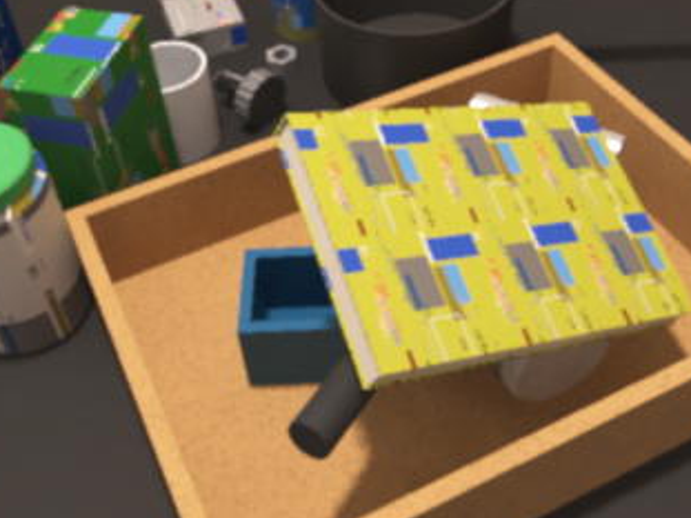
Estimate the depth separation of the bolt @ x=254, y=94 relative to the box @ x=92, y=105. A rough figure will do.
About 0.15 m.
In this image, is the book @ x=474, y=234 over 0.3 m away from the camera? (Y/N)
Y
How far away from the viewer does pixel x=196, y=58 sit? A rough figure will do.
Somewhere near 0.76 m.
